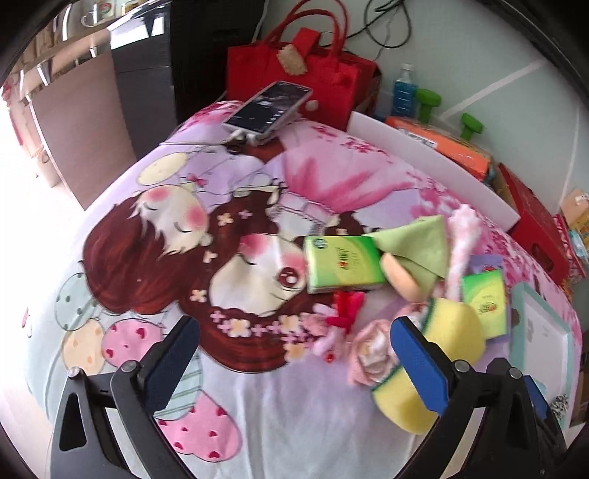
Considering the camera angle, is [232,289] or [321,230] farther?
[321,230]

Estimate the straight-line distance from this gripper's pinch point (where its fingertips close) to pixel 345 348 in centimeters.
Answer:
5.3

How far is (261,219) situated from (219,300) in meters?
0.090

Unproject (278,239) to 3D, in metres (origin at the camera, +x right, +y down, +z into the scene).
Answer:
(-0.014, -0.013, 0.213)

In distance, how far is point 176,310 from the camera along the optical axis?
0.165 metres

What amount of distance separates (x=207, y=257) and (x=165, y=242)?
46 mm

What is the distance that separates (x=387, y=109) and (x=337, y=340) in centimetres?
65.2

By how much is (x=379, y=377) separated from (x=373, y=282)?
7.9 cm

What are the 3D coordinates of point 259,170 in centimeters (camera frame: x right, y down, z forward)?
(-4.1, -10.0, 25.6)

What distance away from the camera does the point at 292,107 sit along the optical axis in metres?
0.301

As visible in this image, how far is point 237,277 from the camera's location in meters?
0.189

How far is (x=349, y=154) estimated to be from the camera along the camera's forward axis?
1.018ft

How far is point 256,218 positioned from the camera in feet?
0.723

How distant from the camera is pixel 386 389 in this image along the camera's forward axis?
122 mm

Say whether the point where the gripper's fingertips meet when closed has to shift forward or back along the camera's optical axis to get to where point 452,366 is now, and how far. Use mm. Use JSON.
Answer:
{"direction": "back", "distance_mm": 69}

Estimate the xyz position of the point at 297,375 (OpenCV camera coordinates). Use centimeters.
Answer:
(0.3, 9.1, 15.2)

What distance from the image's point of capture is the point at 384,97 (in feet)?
1.654

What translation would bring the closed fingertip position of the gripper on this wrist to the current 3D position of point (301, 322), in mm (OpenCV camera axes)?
(6, 20, 46)

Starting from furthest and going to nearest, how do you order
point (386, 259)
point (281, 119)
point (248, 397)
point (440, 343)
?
1. point (281, 119)
2. point (386, 259)
3. point (248, 397)
4. point (440, 343)

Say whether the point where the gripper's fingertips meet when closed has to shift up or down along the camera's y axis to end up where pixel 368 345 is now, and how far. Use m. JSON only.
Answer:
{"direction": "down", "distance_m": 0.031}

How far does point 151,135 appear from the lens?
18.84 inches

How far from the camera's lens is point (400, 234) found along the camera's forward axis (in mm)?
195

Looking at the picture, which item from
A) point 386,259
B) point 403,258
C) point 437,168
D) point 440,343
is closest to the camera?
point 440,343

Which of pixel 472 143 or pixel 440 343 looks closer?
pixel 440 343

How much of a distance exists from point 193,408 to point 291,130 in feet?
1.246

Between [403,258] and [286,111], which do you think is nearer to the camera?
[403,258]

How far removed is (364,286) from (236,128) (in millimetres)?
266
